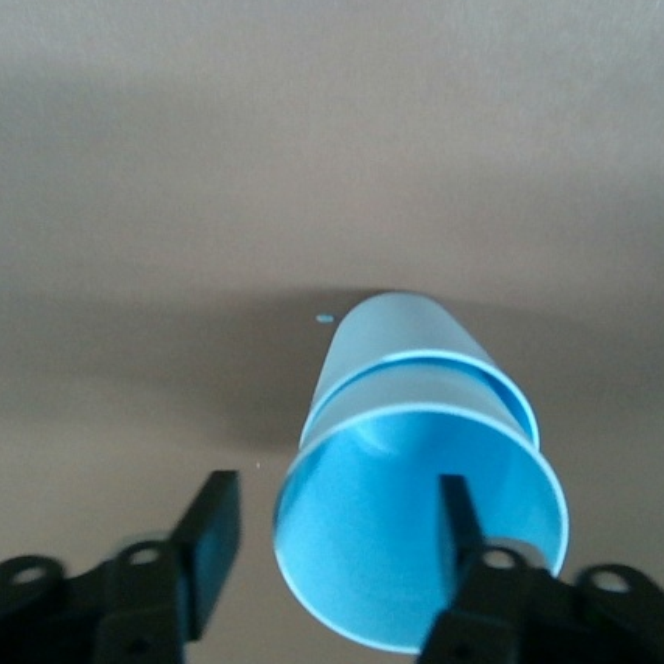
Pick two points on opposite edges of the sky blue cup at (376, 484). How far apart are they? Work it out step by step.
Actual span ≈ 8.6 cm
Edge pixels: (273, 544), (526, 399)
Span in pixels = √((526 − 273)² + (544 − 399)²) = 292 px
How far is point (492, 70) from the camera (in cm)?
22.7
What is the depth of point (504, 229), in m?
0.248
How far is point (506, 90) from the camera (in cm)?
23.0
